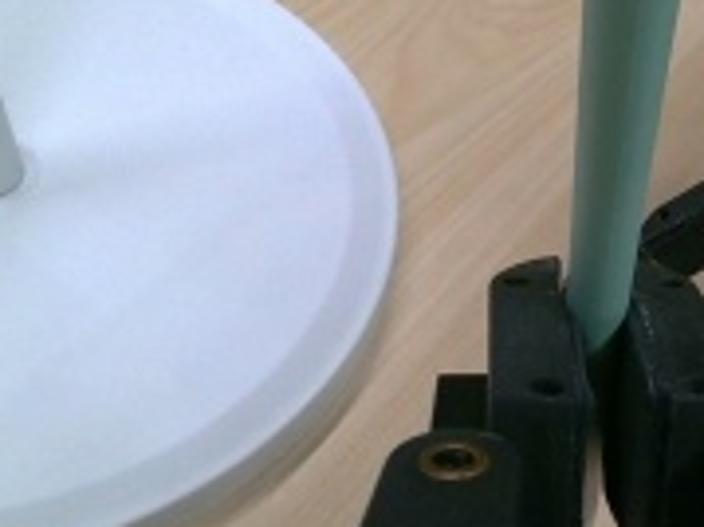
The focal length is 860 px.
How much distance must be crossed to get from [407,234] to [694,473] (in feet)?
0.59

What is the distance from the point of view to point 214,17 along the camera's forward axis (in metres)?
0.28

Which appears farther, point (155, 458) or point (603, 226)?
point (155, 458)

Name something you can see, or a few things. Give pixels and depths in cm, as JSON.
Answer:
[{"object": "brush", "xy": [623, 100], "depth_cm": 7.6}]

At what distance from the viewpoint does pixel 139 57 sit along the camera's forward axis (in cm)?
27.1

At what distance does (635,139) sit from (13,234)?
18.5 centimetres

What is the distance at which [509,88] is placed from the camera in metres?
0.29

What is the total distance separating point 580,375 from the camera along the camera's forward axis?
0.08 m

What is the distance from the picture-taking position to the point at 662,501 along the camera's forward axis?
0.251ft

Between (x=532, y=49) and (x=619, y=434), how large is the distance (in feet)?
0.79

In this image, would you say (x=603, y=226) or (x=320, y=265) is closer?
(x=603, y=226)

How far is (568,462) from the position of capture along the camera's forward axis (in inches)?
3.11

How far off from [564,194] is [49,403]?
156 mm

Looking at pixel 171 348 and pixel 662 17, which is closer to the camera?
pixel 662 17

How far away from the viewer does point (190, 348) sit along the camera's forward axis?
0.697 ft

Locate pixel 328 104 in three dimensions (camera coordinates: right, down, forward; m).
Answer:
(-0.005, -0.047, 0.265)

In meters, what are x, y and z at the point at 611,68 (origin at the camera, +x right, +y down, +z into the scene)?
(0.023, -0.017, 0.075)

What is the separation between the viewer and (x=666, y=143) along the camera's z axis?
28.5cm
